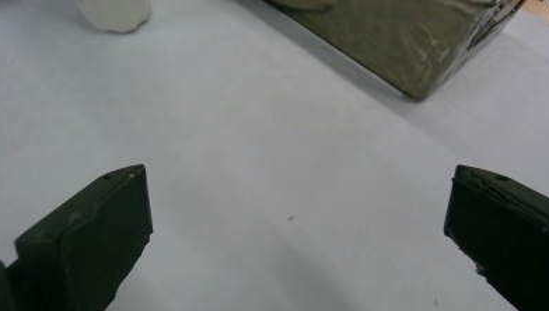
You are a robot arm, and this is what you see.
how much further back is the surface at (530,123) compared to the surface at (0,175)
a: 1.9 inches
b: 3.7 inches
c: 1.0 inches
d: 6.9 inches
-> a
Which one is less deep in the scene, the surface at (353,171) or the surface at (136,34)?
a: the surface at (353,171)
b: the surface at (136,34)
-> a
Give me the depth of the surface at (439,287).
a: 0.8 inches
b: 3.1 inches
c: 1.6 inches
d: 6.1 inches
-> d
